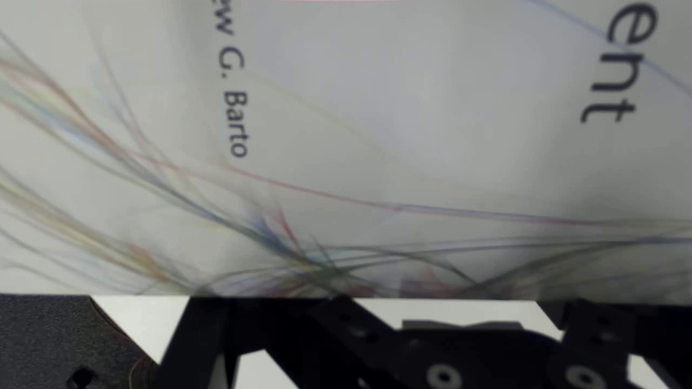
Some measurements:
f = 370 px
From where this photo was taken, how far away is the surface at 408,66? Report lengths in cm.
7.3 cm
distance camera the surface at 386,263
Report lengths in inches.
3.8 in
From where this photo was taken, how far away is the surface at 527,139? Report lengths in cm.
8.1 cm
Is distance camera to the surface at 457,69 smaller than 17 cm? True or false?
true
